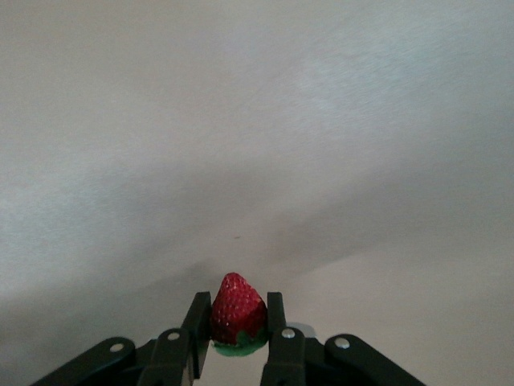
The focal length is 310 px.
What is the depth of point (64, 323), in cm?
22.9
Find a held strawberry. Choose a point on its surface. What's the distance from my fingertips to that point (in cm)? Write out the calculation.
Where the fingertips would meet: pixel (238, 307), depth ≈ 16.4 cm
Held strawberry: pixel (238, 310), depth ≈ 14.4 cm
Ahead = object depth - fingertip depth = 14.4 - 16.4 = -2.0 cm
Right of the fingertips ≈ 0.1 cm
Down from the fingertips ≈ -0.6 cm
Distance = √(ahead² + right² + down²) = √((-2.0)² + 0.1² + (-0.6)²) = 2.1 cm
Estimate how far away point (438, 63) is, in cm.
20.2
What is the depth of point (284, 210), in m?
0.217
